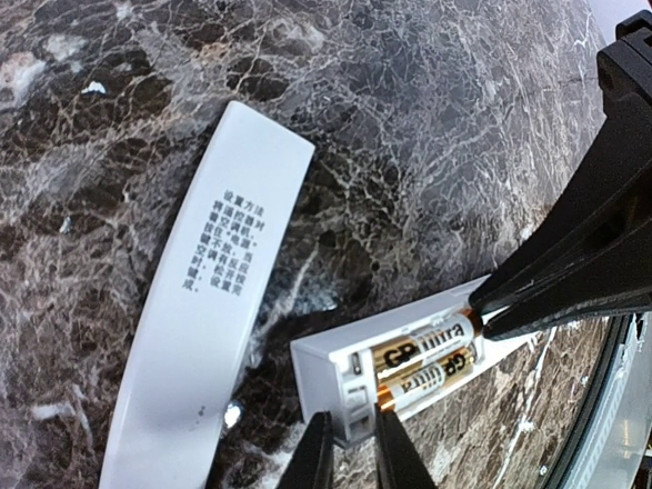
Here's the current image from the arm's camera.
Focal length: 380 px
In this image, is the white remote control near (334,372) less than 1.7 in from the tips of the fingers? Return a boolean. true
